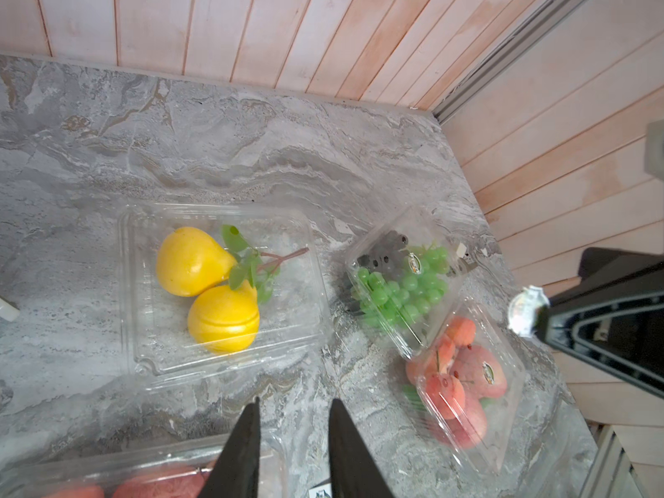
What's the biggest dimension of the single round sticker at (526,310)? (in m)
0.025 meters

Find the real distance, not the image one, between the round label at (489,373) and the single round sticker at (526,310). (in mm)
236 millimeters

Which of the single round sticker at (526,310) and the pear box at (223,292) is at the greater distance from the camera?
the pear box

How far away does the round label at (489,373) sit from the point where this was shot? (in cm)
32.6 centimeters

